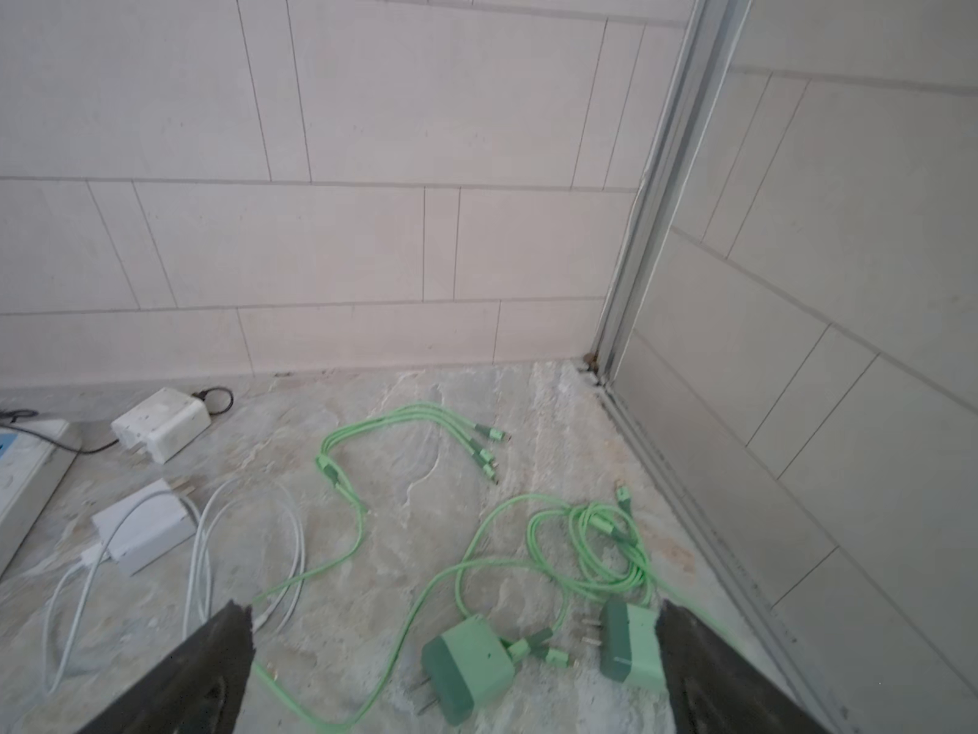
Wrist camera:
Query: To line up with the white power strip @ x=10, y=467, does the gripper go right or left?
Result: left
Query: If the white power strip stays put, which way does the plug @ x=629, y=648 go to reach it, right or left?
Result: left
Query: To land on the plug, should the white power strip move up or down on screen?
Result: down
